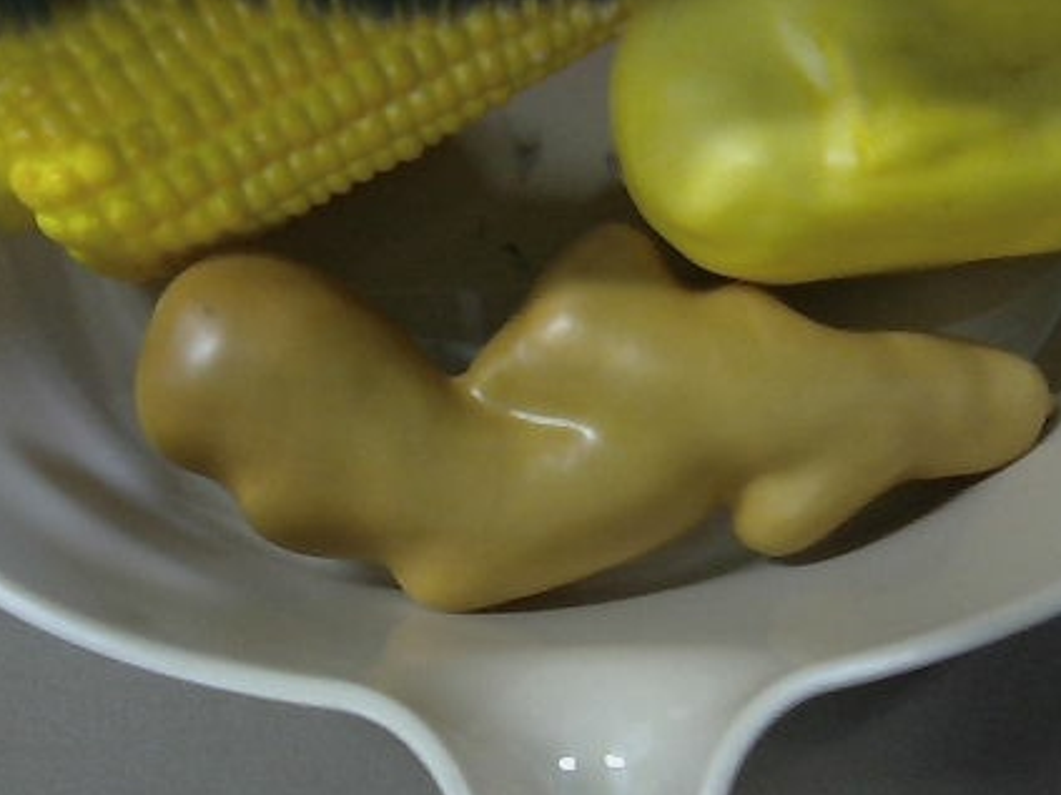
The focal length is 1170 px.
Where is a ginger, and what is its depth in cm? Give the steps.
Location: (558, 422)
Edge pixels: (158, 448), (1041, 377)
Apparent span = √((1041 − 158)² + (448 − 377)²) = 886 px
Physical span ≈ 13.0 cm
Depth = focal length × physical span ÷ apparent span = 1170 × 13.0 ÷ 886 = 17.2 cm
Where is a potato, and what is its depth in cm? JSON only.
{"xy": [959, 84], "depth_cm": 14.3}
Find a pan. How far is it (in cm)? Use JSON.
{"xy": [583, 776], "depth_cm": 15.4}
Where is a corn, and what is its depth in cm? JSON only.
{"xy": [257, 111], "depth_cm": 15.9}
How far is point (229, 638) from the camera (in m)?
0.165
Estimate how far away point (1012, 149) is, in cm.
14.5
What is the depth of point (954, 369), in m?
0.169
